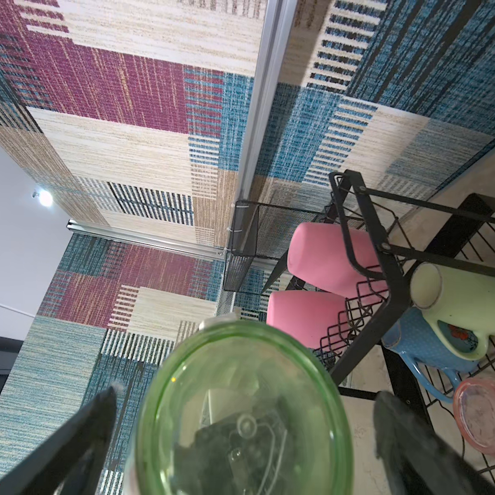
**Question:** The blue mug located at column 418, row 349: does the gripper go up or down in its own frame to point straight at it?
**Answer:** down

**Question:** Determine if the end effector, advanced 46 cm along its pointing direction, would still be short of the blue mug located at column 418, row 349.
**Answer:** no

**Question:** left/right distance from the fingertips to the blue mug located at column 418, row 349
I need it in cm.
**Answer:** 23.5 to the right

